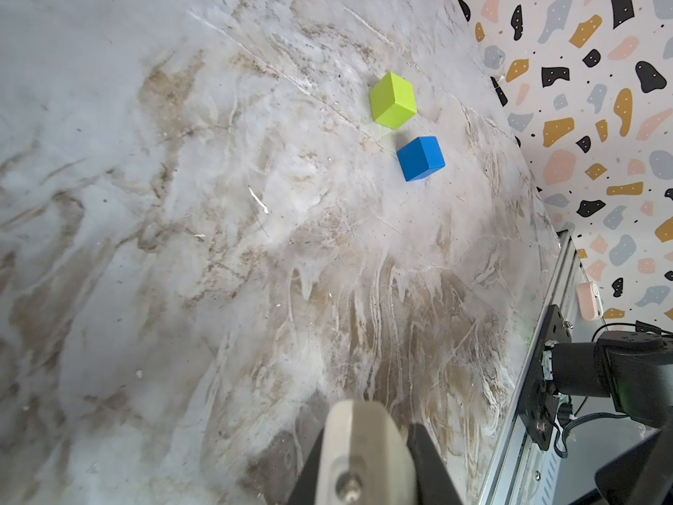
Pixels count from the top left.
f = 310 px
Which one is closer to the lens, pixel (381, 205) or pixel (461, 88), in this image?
Pixel (381, 205)
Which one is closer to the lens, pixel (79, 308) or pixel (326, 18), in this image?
Pixel (79, 308)
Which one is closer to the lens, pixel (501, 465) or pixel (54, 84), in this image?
Pixel (54, 84)
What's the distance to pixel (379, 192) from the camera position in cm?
27.8 centimeters
